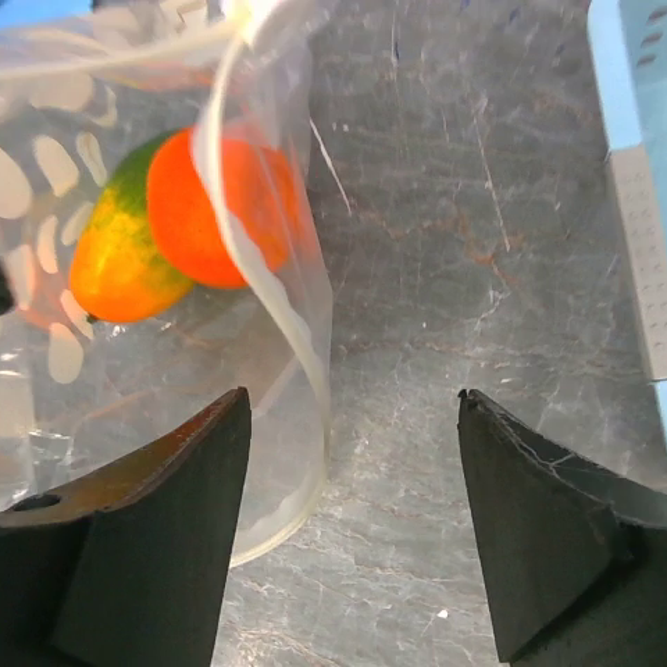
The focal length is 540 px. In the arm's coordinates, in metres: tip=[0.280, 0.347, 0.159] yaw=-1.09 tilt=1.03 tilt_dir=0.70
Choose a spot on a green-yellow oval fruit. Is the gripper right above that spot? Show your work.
Green-yellow oval fruit: pixel (124, 281)
Spot straight below the gripper: (445, 394)
Error right in the picture ≈ -0.146 m
Error up in the picture ≈ 0.056 m
Picture right, in the arm's axes = (cos(yaw), sin(yaw)) = (cos(-1.09), sin(-1.09)) = (0.462, -0.887)
Picture up, in the arm's axes = (-sin(yaw), cos(yaw)) = (0.887, 0.462)
Move = error right * picture right + error up * picture up = -0.146 * (0.462, -0.887) + 0.056 * (0.887, 0.462) = (-0.018, 0.155) m
Goal = tip + move = (0.280, 0.347) + (-0.018, 0.155) = (0.262, 0.502) m
Distance to move = sqrt((-0.018)^2 + 0.155^2) = 0.156 m
Lined up (within 0.02 m)? 0.156 >= 0.02, so no
